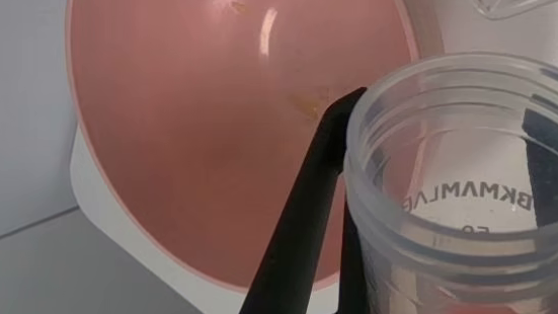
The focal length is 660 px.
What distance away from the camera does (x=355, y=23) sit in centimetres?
26.6

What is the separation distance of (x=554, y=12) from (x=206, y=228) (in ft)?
0.519

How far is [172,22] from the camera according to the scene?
0.922 feet

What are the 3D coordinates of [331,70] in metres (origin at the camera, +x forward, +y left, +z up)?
(0.279, -0.023, 0.037)

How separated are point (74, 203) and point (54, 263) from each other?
46 mm

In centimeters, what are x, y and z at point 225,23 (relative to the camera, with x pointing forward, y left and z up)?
(28.6, 2.1, 5.7)

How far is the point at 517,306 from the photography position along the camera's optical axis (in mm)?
74

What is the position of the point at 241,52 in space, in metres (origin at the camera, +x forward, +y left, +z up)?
(0.292, 0.015, 0.046)

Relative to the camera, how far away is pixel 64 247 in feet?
1.468

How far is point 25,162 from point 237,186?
151 mm

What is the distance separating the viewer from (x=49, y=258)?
440mm

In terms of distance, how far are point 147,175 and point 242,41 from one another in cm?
6.9

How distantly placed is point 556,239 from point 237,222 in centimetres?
21.0

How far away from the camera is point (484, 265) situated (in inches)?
2.82

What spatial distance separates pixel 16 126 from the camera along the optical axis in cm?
36.4

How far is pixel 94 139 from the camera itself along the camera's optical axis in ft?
0.890

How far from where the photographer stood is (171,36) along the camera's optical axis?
28.3cm
